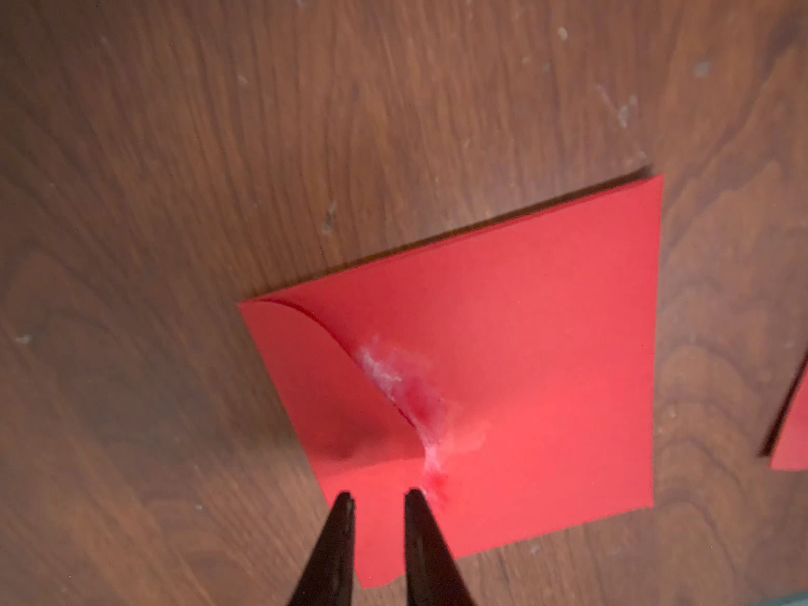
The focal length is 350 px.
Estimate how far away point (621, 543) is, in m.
0.137
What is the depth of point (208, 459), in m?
0.110
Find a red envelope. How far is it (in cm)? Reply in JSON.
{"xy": [513, 360], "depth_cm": 10.3}
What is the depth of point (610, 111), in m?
0.083
